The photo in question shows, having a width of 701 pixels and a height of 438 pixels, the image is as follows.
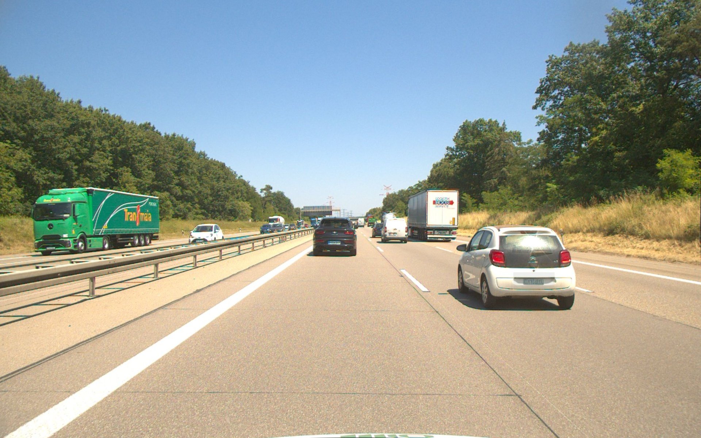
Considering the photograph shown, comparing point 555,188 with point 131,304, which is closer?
point 131,304

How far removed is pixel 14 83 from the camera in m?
76.2

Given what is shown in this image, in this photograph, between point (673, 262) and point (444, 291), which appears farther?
point (673, 262)

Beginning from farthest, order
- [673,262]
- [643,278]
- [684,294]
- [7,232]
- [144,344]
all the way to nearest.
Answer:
[7,232], [673,262], [643,278], [684,294], [144,344]

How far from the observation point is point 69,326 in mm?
8559

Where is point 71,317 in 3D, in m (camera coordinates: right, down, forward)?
(-4.60, 1.57, 9.52)

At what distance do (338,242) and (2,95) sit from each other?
59473mm

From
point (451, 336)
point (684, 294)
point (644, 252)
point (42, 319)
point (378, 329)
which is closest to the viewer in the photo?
point (451, 336)

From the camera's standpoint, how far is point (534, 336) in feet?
26.3

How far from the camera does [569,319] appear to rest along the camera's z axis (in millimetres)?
9390

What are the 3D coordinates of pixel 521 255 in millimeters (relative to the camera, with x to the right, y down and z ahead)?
(2621, 599, 9333)

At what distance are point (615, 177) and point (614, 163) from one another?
306 centimetres

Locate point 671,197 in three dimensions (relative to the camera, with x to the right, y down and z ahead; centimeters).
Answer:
(1698, -92, 3179)

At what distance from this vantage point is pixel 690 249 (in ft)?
81.9

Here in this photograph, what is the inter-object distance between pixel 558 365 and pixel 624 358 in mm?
940

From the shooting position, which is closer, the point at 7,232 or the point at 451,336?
the point at 451,336

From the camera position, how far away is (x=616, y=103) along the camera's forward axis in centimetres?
4552

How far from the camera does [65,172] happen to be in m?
79.6

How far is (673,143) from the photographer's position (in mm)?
42238

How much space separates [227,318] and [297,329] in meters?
1.53

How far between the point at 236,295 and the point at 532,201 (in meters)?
68.5

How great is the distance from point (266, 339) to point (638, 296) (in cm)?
854

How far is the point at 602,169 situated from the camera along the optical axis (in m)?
47.3
